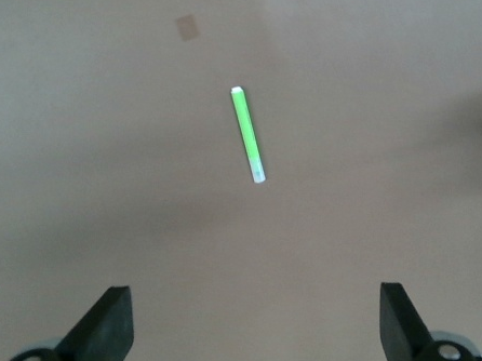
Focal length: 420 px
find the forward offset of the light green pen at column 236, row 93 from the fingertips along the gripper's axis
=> Around 39.5 cm to go.
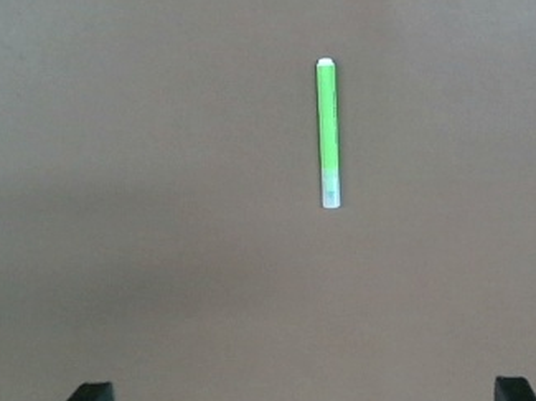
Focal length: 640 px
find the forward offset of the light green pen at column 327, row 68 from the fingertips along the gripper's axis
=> Around 40.4 cm to go.
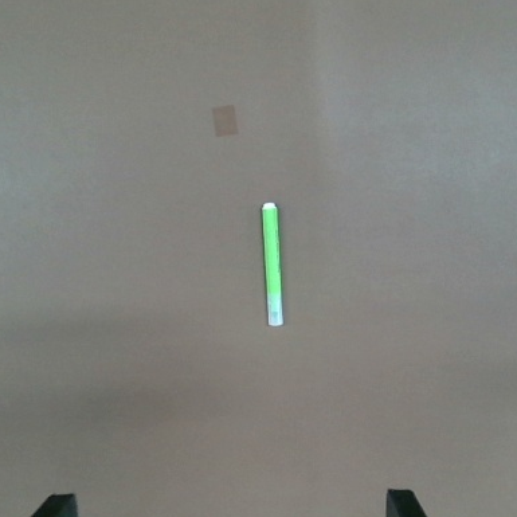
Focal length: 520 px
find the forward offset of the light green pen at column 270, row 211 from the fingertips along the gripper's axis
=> Around 40.2 cm to go.
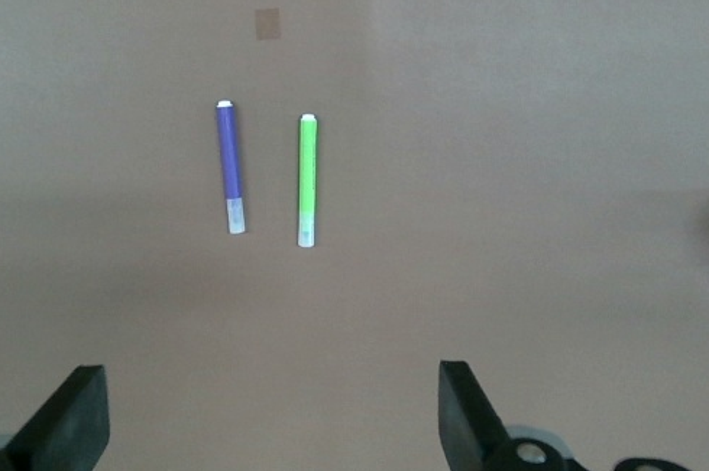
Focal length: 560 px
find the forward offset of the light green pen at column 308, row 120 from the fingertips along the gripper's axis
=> Around 39.5 cm to go.
